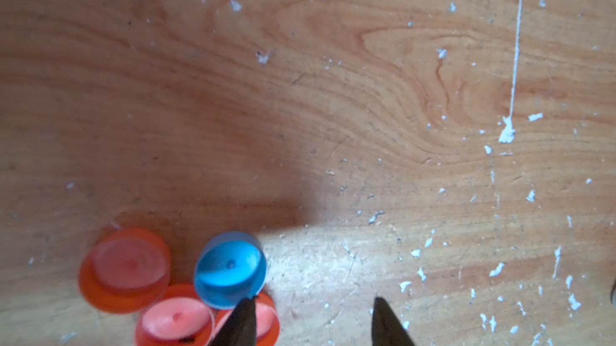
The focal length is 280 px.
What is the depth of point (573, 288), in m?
0.193
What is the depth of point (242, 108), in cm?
10.1
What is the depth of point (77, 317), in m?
0.097
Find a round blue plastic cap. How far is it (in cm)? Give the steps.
Location: (232, 262)
Endpoints: (195, 270), (266, 270)
Apparent size = 266 − 195 = 71 px
Real size ≈ 2.6 cm
Distance = focal length × real size / apparent size = 280 × 2.6 / 71 = 10.3 cm
